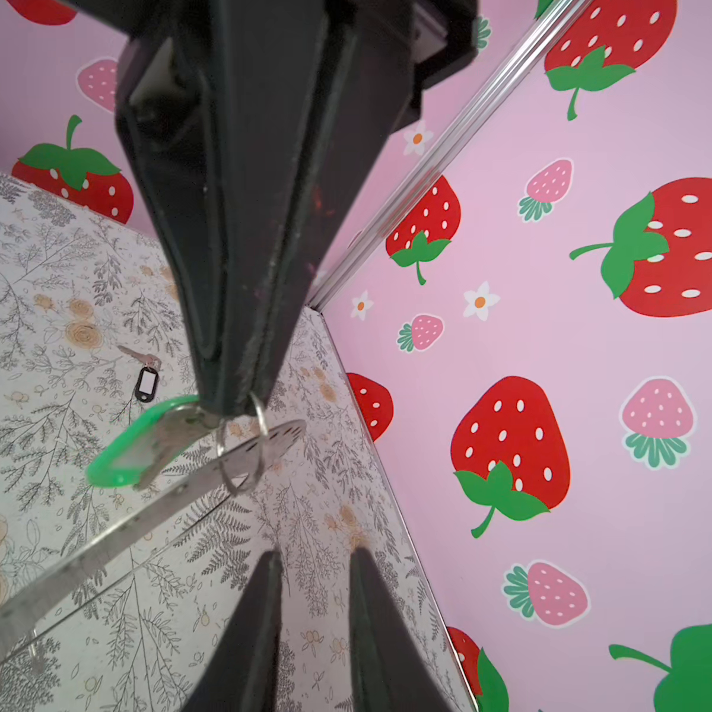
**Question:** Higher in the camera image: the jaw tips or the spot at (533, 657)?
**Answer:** the jaw tips

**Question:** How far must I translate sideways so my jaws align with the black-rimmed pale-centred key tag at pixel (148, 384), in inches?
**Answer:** 7.7 in to the left

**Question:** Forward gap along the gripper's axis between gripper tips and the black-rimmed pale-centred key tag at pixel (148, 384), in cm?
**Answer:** approximately 35.1 cm

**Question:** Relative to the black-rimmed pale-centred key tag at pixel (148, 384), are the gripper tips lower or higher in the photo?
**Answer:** lower

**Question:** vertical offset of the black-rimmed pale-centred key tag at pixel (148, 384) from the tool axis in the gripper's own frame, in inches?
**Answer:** 6.6 in down

